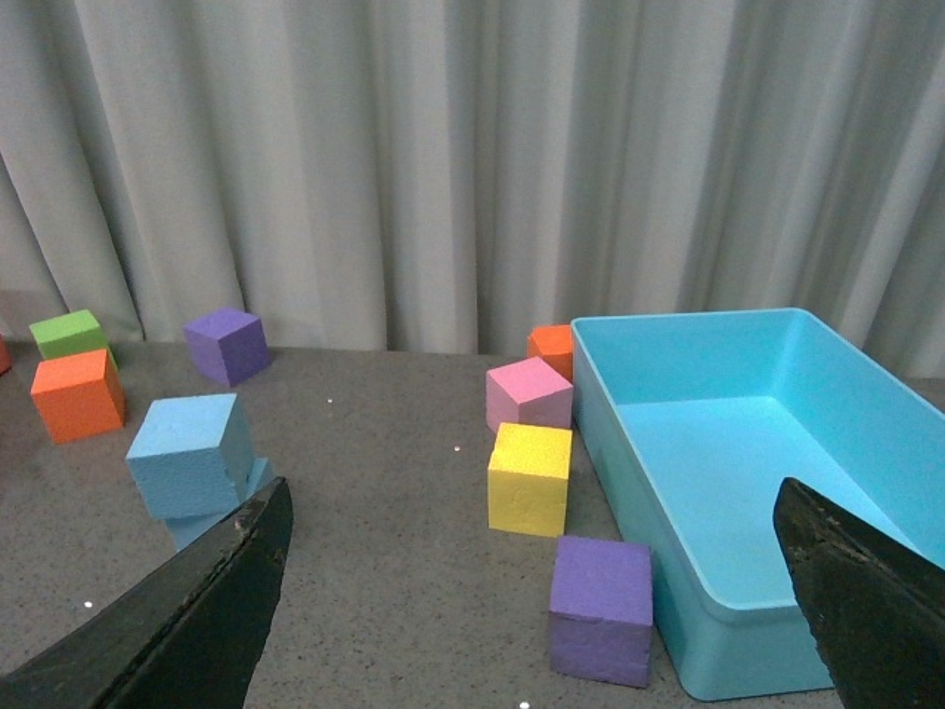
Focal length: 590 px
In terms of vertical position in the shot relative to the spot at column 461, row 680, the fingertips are further up.
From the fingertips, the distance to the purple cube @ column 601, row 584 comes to 11in.
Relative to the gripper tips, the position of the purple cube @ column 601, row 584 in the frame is lower.
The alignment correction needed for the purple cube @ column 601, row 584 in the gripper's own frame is 3in right and 9in down.
